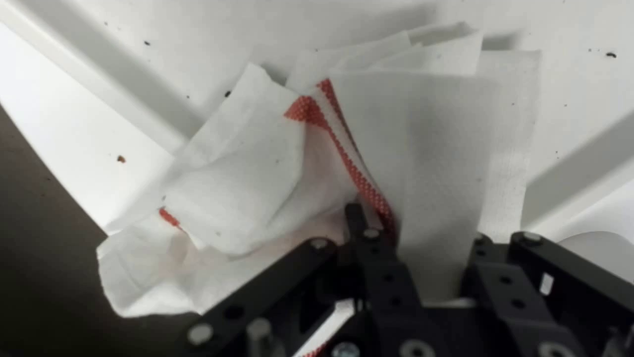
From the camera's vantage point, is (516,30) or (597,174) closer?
(516,30)

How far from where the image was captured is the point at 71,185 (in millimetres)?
216

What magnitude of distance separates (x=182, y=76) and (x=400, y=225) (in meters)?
0.134

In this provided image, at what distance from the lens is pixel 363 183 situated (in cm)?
14.8

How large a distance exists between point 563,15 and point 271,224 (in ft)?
0.587

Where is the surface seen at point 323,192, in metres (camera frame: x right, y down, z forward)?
(0.003, 0.006, 0.159)

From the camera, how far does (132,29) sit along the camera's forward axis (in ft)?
0.578

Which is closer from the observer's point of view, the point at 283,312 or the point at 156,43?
the point at 283,312

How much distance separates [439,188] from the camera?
0.399 ft

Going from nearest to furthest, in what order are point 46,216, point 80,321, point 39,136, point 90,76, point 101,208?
point 90,76
point 39,136
point 101,208
point 46,216
point 80,321

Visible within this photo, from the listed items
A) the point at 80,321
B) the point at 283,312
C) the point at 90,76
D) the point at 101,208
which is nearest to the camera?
the point at 283,312

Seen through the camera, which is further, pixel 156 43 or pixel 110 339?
pixel 110 339

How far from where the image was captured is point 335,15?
177 mm

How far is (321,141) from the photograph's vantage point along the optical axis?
16.1cm

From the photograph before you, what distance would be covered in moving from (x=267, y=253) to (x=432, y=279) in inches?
2.95

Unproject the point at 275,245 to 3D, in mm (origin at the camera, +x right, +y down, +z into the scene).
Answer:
(-19, 30, 163)

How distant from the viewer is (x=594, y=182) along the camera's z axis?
0.703 ft

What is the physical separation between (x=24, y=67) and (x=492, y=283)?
227 millimetres

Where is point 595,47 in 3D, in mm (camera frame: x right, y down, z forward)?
(147, -69, 192)

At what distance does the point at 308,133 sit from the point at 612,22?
16.8 centimetres

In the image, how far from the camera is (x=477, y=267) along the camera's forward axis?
0.340ft

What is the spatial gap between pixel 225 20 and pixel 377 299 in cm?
15.0

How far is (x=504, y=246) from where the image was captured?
0.129 metres
